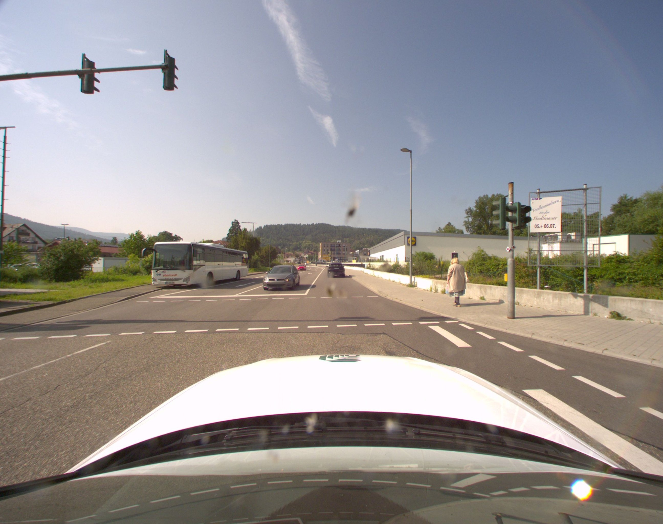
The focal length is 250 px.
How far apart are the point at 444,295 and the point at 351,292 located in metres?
4.40

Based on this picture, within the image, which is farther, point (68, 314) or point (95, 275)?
point (95, 275)

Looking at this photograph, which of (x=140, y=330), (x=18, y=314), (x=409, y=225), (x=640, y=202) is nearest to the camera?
(x=140, y=330)

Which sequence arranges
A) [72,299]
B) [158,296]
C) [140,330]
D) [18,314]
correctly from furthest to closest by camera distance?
[158,296] > [72,299] > [18,314] > [140,330]

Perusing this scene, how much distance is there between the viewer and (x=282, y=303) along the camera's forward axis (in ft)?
30.8

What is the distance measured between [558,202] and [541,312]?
424cm

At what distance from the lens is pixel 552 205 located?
8.54 m

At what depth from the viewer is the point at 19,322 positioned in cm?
691

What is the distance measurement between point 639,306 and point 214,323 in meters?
10.2

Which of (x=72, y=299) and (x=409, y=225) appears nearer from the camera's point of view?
(x=72, y=299)

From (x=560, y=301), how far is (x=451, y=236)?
2062 inches

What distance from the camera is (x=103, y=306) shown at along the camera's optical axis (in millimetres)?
9453

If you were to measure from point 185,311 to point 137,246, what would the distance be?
48634 millimetres

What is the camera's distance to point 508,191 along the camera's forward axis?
6454 mm

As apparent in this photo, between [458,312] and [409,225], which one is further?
[409,225]

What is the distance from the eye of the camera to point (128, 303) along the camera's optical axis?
33.5ft

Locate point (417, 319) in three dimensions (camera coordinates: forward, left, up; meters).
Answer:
(6.54, -2.13, -1.54)

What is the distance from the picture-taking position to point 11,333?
19.2ft

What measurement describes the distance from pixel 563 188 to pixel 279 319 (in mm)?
10214

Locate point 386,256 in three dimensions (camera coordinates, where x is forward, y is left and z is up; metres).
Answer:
(78.44, -15.77, 1.22)

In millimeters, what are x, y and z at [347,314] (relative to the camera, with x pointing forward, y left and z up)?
(7334, -332, -1563)

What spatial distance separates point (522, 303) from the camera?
8.00 m

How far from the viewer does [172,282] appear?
15410 millimetres
